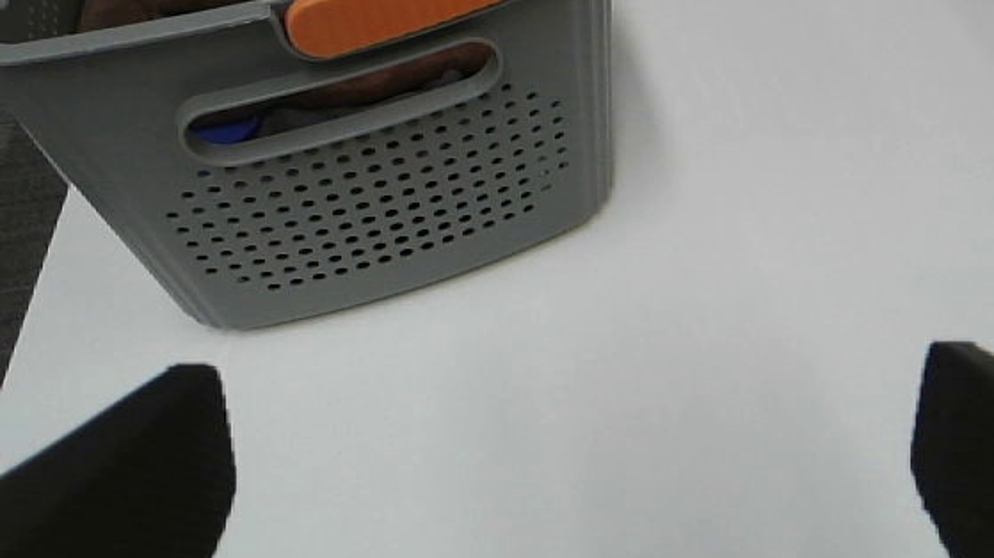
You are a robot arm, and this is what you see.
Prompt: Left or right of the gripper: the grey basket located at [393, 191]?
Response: Left, I think.

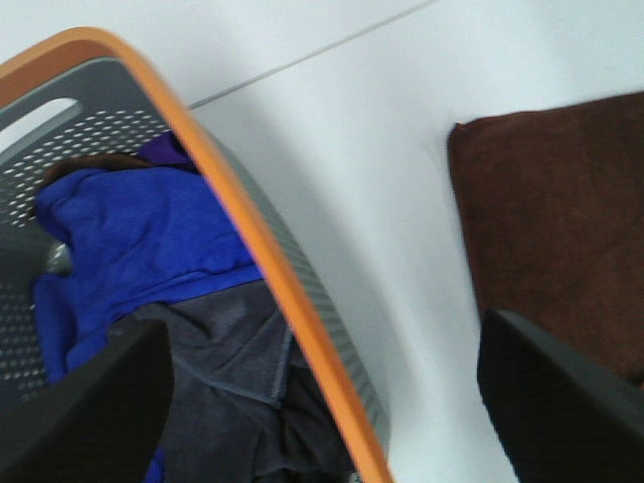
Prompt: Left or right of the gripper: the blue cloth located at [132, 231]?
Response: Left, I think.

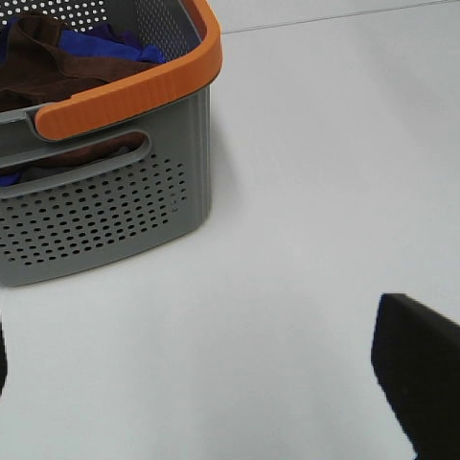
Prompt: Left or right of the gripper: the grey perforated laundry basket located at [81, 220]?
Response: Left, I think.

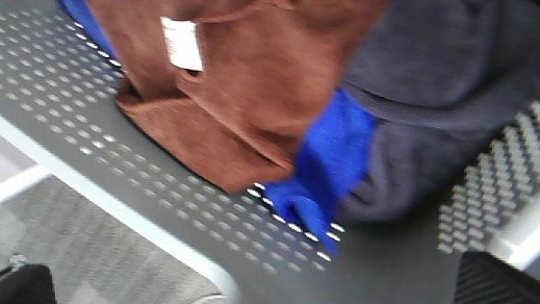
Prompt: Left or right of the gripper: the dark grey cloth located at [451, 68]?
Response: Right, I think.

